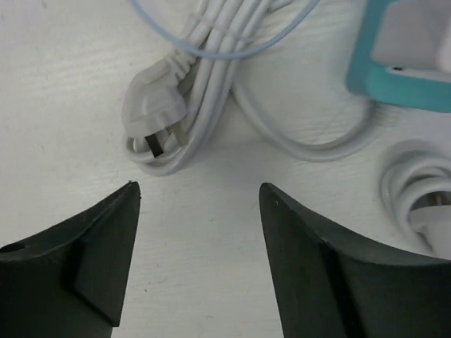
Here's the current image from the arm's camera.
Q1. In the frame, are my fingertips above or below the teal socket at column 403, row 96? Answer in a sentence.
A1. The fingertips appear below the teal socket at column 403, row 96 in the frame.

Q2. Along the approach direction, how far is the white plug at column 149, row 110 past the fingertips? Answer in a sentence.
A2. I'd say 3.7 centimeters.

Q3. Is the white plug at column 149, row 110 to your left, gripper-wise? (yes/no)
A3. yes

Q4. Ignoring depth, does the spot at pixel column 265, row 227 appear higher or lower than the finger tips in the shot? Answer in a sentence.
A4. The spot at pixel column 265, row 227 is lower in the shot.

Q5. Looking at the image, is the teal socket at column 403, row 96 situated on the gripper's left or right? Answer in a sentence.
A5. I'd say right.

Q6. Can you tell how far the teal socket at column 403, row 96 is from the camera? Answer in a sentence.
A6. The camera is 15.0 centimeters from the teal socket at column 403, row 96.

